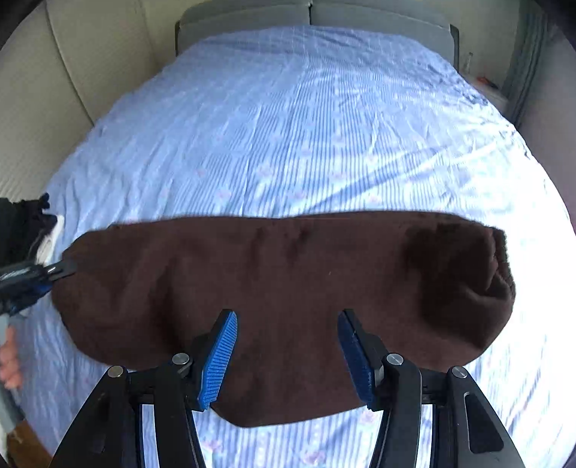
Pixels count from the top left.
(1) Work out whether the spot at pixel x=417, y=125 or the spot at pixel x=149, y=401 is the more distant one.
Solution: spot at pixel x=417, y=125
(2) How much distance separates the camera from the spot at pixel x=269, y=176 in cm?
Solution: 30.8
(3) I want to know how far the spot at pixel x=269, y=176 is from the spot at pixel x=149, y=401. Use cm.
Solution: 28.9
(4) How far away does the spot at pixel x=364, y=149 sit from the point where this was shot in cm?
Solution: 33.5
